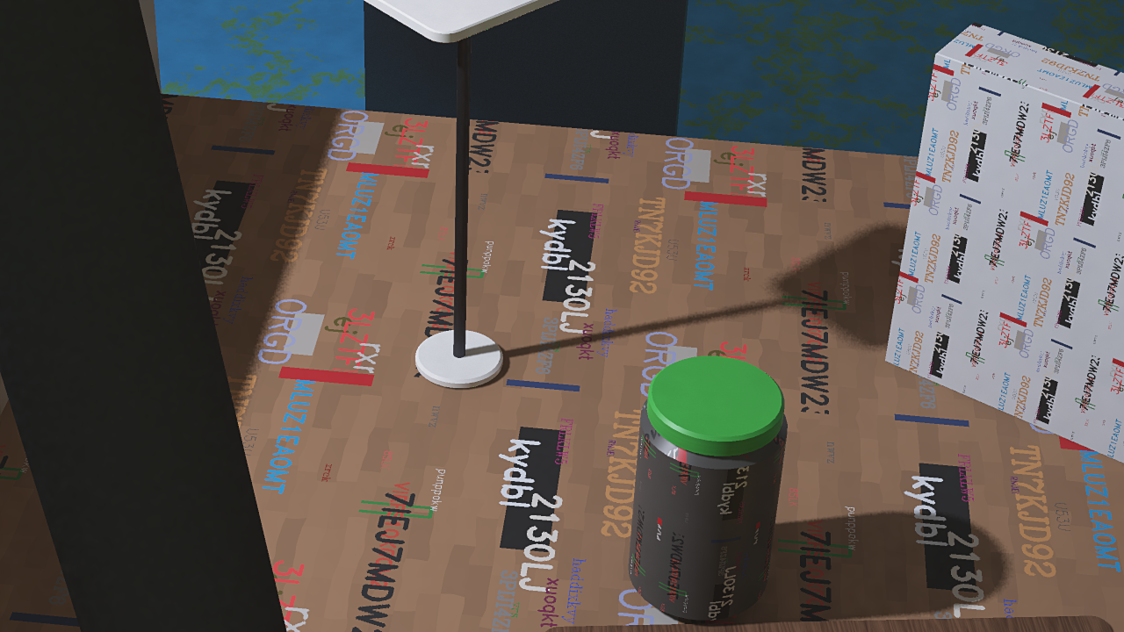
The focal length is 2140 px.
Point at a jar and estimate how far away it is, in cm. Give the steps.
Position in the image: (707, 487)
Endpoints: (696, 619), (720, 356)
Apparent size = sqrt((720 - 696)^2 + (619 - 356)^2) = 264 px
Physical size: about 16.3 cm
Distance = focal length * physical size / apparent size = 2140 * 16.3 / 264 = 132.1 cm
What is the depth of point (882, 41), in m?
3.33
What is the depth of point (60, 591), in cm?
132.8
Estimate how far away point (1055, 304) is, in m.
1.44
